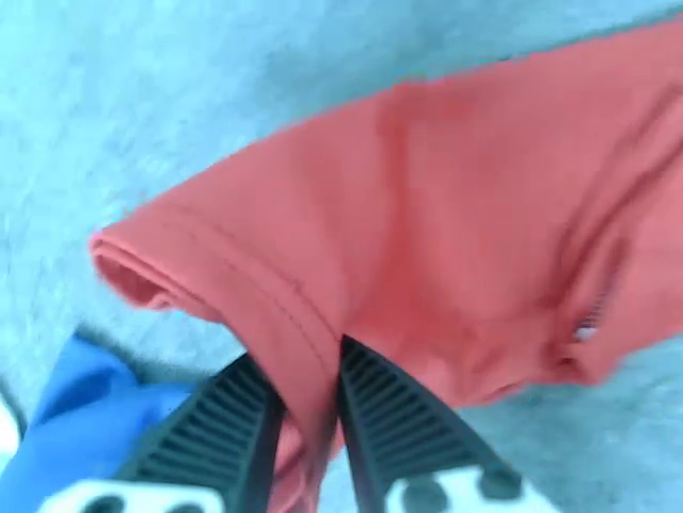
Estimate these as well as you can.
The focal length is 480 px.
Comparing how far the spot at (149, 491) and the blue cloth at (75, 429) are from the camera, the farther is the blue cloth at (75, 429).
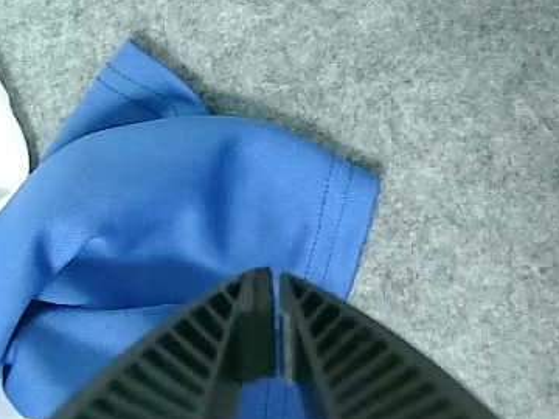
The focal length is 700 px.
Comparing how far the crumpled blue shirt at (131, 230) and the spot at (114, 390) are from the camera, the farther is the crumpled blue shirt at (131, 230).
